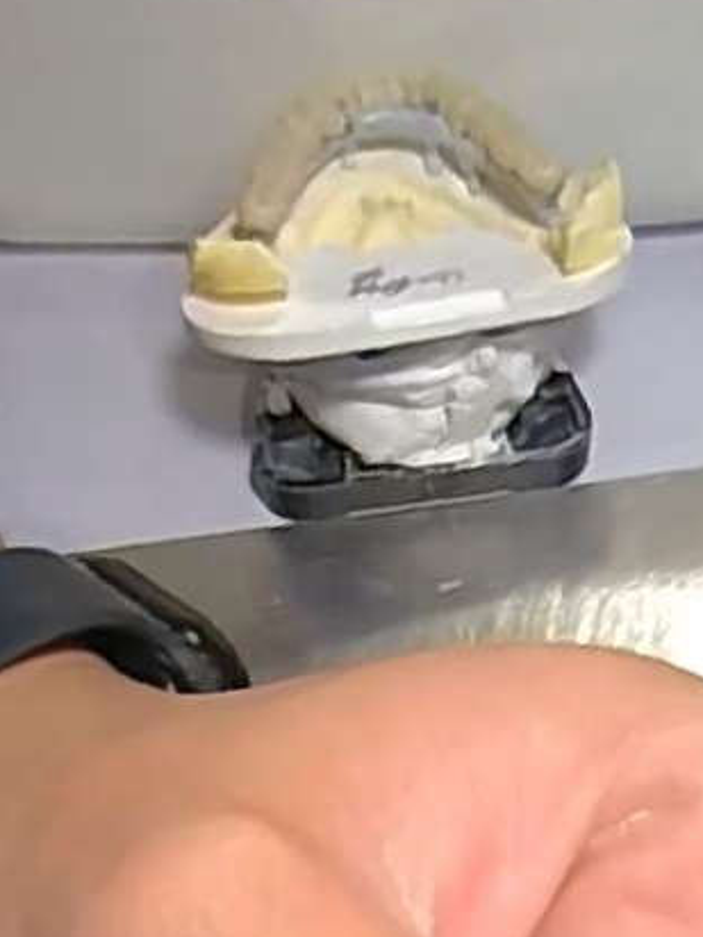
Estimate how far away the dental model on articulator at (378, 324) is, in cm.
27.2
